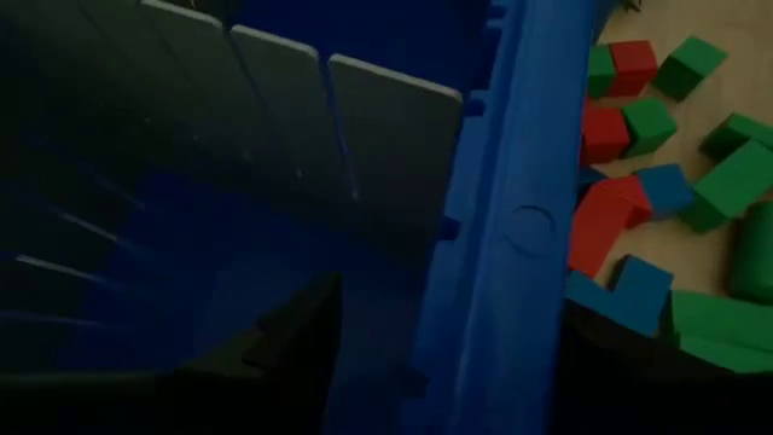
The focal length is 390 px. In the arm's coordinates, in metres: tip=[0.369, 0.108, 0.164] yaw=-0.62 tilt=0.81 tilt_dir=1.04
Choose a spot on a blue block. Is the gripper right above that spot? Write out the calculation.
Blue block: at (664, 181)
Spot straight below the gripper: (430, 360)
Gap right in the picture ≈ 0.162 m
Gap up in the picture ≈ 0.106 m
Picture right, in the arm's axes = (cos(yaw), sin(yaw)) = (cos(-0.62), sin(-0.62)) = (0.814, -0.581)
Picture up, in the arm's axes = (-sin(yaw), cos(yaw)) = (0.581, 0.814)
Move = gap right · picture right + gap up · picture up = 0.162 · (0.814, -0.581) + 0.106 · (0.581, 0.814) = (0.193, -0.008) m
New position = tip + move = (0.369, 0.108) + (0.193, -0.008) = (0.562, 0.100) m
Distance to move = √(0.193² + (-0.008)²) = 0.193 m
Lined up (within 0.02 m)? 0.193 ≥ 0.02, so no
